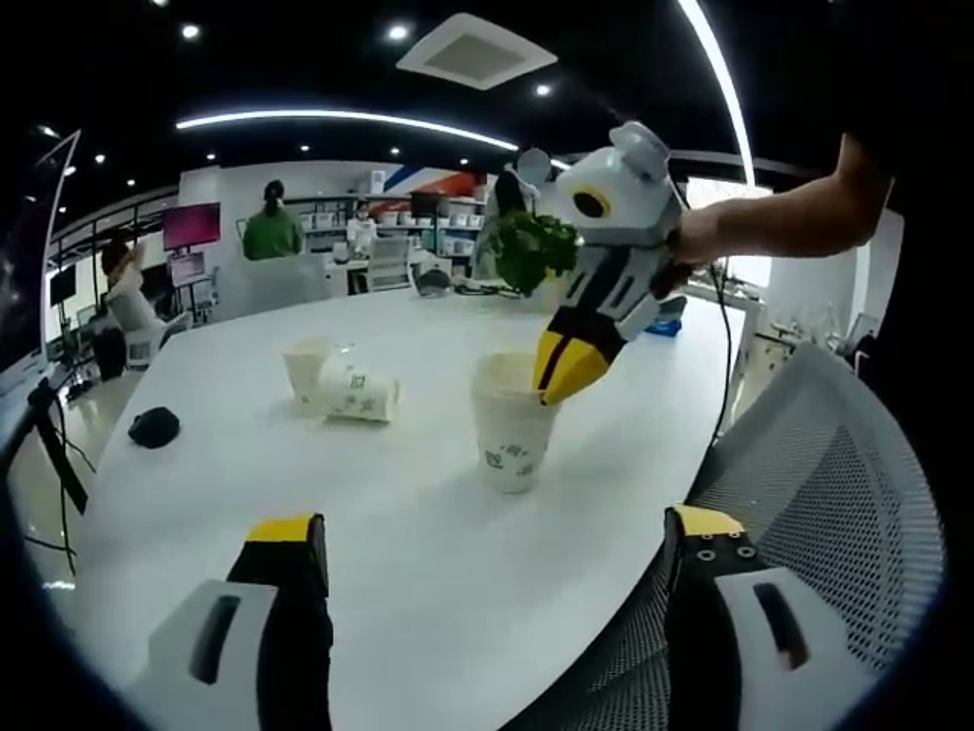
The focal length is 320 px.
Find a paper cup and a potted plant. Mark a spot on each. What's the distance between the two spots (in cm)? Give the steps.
Paper cup: pixel (512, 419), depth: about 22.3 cm
Potted plant: pixel (536, 250), depth: about 80.3 cm
Offset in the image plane: about 35.1 cm
Depth offset = 80.3 - 22.3 = 58.0 cm
Distance = sqrt(offset in the image plane^2 + depth offset^2) = sqrt(35.1^2 + 58.0^2) = 67.8 cm
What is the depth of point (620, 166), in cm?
16.3
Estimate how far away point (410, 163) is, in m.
5.083
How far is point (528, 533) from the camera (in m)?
0.221
